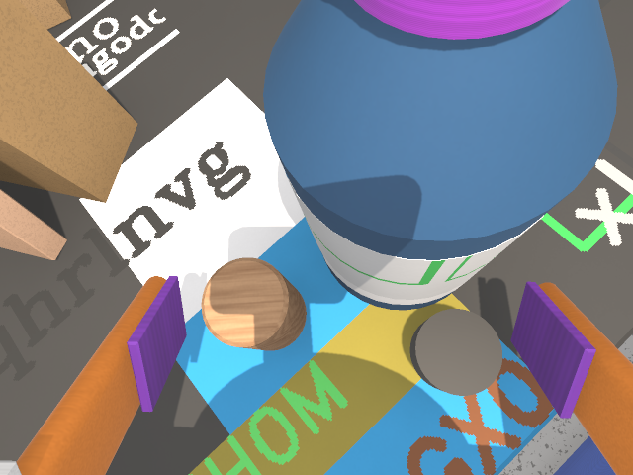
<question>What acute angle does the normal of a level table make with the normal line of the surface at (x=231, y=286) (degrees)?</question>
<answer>0 degrees</answer>
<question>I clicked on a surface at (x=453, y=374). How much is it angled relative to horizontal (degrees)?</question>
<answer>0 degrees</answer>
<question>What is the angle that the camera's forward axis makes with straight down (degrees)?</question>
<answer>18 degrees</answer>
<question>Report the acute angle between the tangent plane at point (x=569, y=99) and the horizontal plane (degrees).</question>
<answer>57 degrees</answer>
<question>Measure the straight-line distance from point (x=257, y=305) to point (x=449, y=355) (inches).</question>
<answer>2 in</answer>
